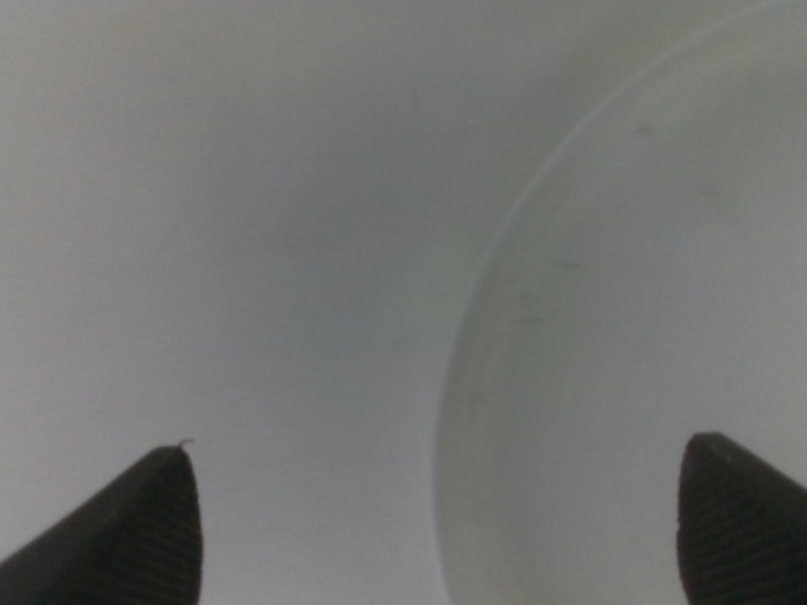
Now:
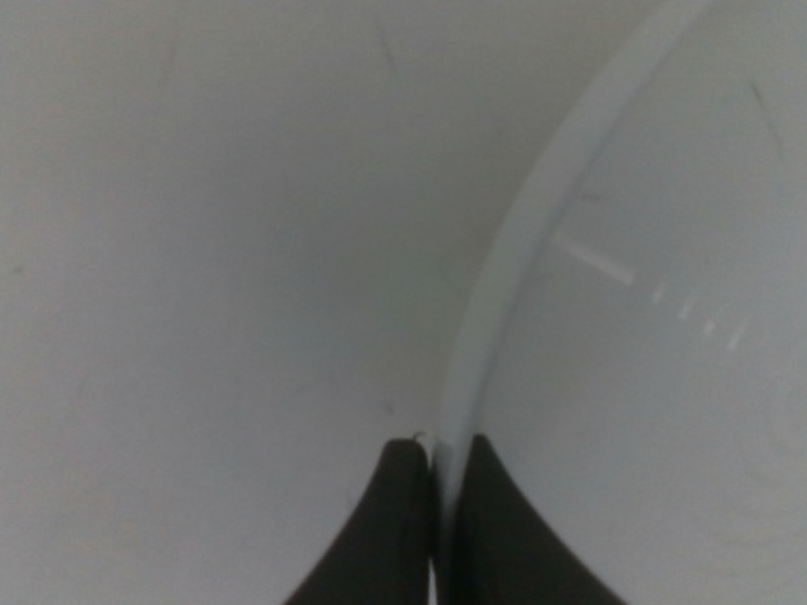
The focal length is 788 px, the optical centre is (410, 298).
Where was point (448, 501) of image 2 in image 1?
on the gripper
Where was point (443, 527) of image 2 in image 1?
on the gripper
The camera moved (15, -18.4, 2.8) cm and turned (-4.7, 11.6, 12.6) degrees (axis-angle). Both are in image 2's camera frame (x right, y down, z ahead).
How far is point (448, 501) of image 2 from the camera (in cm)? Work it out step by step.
Match in image 1: it moves with the camera, so can't triangulate
Depth by eye ≈ 10.5 cm
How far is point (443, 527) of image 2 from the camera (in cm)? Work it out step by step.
Match in image 1: it moves with the camera, so can't triangulate
Depth by eye ≈ 10.6 cm
